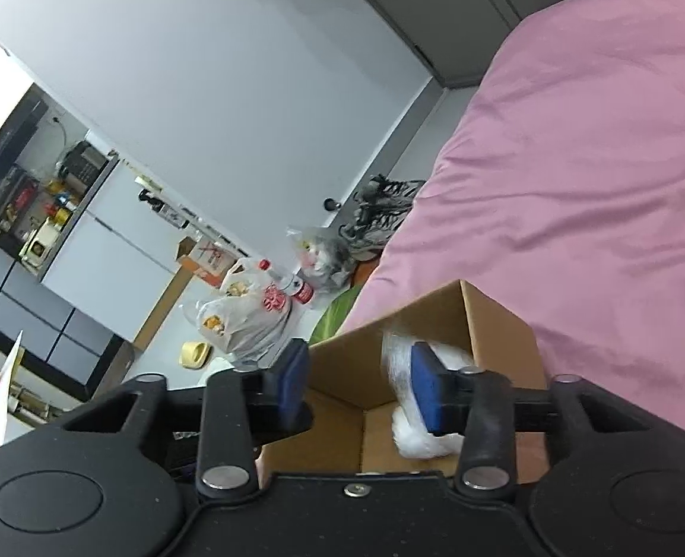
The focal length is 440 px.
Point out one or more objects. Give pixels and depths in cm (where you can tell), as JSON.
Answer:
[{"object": "white filling bag", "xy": [416, 430]}, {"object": "box", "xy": [498, 321], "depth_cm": 21.6}]

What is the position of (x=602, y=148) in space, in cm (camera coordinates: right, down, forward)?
(20.4, -9.9, 29.3)

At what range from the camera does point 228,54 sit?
116.4cm

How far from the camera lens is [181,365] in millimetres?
1781

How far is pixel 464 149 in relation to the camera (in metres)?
0.422

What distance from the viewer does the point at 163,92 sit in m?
1.107

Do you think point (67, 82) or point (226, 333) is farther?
point (226, 333)

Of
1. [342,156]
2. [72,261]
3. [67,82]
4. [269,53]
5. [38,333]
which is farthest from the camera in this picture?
[38,333]

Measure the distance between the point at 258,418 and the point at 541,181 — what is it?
12.31 inches

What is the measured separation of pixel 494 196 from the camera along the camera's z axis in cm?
36.0

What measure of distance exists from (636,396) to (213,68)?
4.232 ft

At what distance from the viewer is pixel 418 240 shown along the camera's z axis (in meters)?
0.403

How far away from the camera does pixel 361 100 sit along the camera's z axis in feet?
4.604

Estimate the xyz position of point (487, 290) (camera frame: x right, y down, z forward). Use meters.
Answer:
(0.107, 0.010, 0.319)

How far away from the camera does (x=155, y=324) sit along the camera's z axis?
2.355 metres

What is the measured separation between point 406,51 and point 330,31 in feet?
1.029

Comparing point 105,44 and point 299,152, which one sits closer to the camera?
point 105,44

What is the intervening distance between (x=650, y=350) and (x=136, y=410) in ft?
0.800
